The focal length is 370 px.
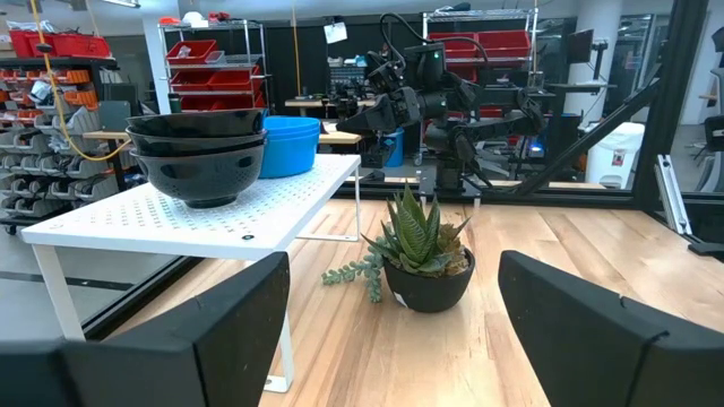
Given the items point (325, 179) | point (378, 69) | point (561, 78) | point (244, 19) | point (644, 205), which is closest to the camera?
point (325, 179)

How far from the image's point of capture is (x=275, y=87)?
4.673 metres

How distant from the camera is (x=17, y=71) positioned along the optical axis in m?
2.455

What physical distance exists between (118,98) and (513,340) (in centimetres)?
288.4

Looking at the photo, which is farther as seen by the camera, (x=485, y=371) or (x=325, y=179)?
(x=325, y=179)

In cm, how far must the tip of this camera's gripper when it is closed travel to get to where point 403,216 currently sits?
26.4

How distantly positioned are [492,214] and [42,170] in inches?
126.03

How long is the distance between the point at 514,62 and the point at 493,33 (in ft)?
1.155

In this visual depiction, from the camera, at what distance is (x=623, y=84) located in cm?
394.4

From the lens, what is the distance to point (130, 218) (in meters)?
0.321

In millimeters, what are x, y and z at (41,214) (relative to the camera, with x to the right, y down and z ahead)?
(-2601, 55, 2908)

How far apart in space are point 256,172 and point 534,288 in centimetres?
30.0

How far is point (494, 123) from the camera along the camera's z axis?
2.498 ft

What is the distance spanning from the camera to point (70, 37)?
2.369 metres

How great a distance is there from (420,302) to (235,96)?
173.85 inches

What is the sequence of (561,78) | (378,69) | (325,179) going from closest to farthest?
1. (325,179)
2. (378,69)
3. (561,78)

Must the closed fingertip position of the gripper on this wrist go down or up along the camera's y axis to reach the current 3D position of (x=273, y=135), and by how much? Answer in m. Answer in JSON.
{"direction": "up", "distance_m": 0.103}

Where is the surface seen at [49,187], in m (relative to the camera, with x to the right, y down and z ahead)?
(-2.437, -0.157, 2.793)

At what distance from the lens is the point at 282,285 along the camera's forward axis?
0.096 metres

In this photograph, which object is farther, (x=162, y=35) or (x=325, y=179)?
(x=162, y=35)

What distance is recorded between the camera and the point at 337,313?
0.418 meters

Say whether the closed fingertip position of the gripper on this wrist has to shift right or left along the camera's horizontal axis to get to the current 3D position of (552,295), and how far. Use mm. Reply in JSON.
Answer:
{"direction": "right", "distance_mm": 32}

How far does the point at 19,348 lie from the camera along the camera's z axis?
3.4 cm

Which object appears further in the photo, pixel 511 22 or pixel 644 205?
pixel 511 22

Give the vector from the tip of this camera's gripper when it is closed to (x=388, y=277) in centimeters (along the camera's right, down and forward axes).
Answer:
(1.7, 6.0, 30.5)

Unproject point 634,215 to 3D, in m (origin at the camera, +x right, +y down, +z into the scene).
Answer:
(0.510, 0.015, 0.687)
